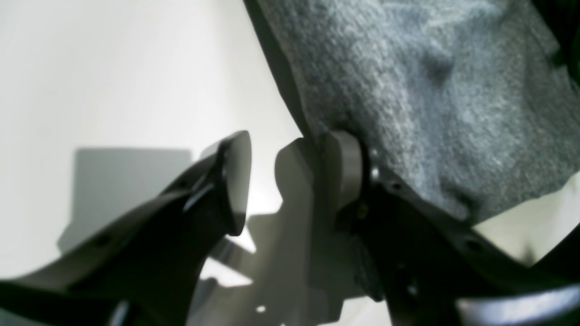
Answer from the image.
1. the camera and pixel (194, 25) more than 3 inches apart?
yes
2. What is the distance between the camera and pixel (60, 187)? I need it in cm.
9.1 centimeters
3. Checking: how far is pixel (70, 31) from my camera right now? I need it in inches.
3.9 inches
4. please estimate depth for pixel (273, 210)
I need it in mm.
116 millimeters
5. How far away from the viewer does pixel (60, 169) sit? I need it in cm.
9.1 centimeters
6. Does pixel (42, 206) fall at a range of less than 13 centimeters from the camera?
yes
